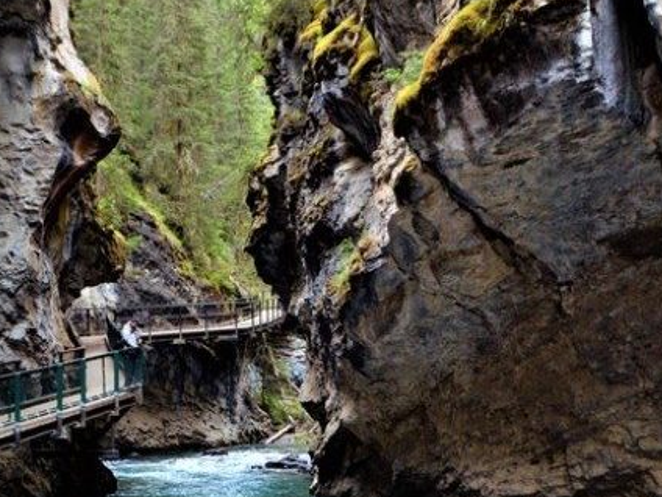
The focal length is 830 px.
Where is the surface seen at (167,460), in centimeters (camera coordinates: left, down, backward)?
(598, 773, -2974)

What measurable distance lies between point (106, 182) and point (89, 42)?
16.9 ft

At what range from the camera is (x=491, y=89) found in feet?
37.4

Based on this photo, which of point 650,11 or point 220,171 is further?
point 220,171

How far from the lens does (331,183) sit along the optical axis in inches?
778

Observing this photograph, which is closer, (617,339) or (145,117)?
(617,339)

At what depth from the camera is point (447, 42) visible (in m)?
12.2

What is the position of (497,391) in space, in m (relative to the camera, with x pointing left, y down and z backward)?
(-2.74, 2.39, -14.18)

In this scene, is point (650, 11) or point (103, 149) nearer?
point (650, 11)

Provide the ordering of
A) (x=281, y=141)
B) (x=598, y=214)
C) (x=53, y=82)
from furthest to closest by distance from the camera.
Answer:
(x=281, y=141)
(x=53, y=82)
(x=598, y=214)

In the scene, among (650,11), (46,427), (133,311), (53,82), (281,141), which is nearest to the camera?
(650,11)

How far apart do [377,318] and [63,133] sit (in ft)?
31.5

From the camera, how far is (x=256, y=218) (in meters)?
26.7

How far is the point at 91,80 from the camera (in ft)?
70.6

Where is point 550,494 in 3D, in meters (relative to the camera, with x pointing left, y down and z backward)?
(-3.43, 3.89, -13.44)

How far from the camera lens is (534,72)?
1104 cm

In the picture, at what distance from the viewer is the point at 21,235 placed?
726 inches

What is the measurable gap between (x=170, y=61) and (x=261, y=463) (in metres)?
17.2

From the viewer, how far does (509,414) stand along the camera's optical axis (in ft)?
46.4

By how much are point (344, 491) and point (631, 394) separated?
7.95m

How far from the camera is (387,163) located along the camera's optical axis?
620 inches

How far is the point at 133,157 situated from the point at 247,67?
6417mm

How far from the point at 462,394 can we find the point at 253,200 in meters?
14.0
